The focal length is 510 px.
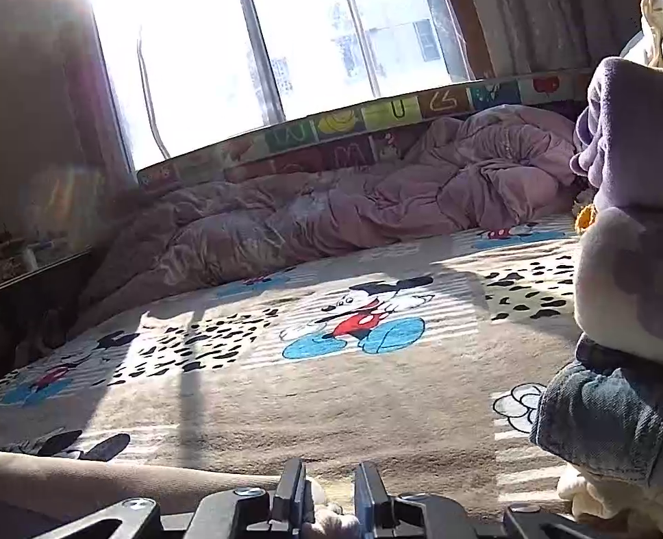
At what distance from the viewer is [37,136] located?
1864 mm

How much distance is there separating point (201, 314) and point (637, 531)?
92.2 centimetres

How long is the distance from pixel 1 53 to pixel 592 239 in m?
2.468

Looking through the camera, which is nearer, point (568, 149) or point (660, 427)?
point (660, 427)

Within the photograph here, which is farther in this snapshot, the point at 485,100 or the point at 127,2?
the point at 127,2

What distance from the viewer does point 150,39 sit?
1714mm

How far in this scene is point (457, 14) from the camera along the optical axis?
148.1 cm

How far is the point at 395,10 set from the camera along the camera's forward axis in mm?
1559

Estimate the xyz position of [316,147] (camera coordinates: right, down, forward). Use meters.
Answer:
(-0.049, -0.399, 1.637)

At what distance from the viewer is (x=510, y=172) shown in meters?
1.171

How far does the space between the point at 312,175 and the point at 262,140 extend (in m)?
0.222

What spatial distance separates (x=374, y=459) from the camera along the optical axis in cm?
34.1

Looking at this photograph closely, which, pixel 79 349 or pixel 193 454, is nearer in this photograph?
pixel 193 454

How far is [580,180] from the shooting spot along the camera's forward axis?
113.1 centimetres

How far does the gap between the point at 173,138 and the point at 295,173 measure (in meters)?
0.518

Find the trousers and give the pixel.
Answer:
[63,478]

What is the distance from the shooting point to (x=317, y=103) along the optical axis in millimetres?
1678

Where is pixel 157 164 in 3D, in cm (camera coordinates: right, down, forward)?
(-61.6, -39.1, 174.5)
